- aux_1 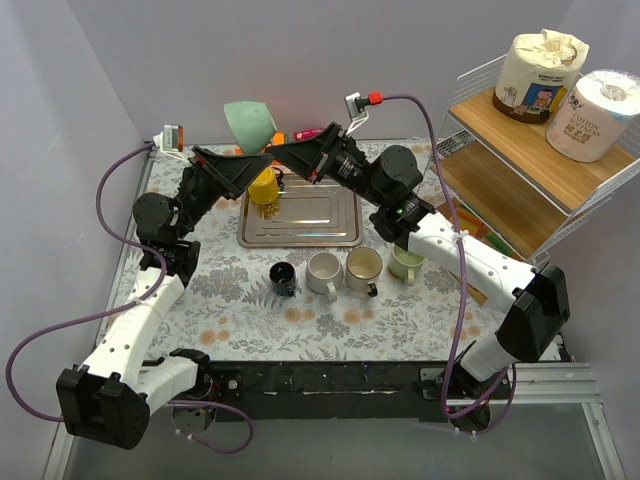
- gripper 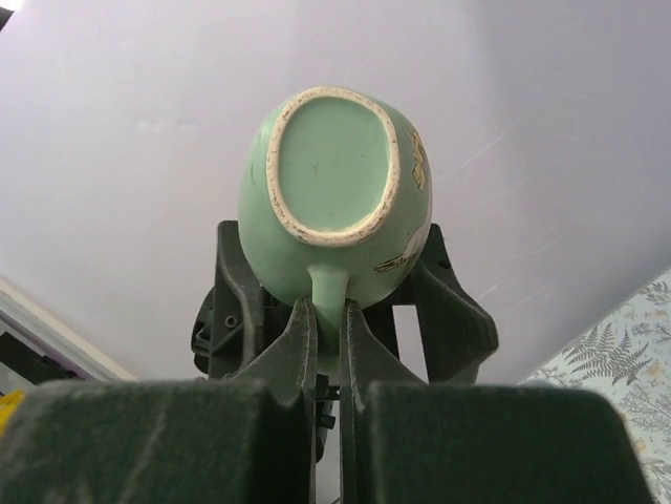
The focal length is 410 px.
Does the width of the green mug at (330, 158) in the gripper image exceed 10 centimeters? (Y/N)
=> N
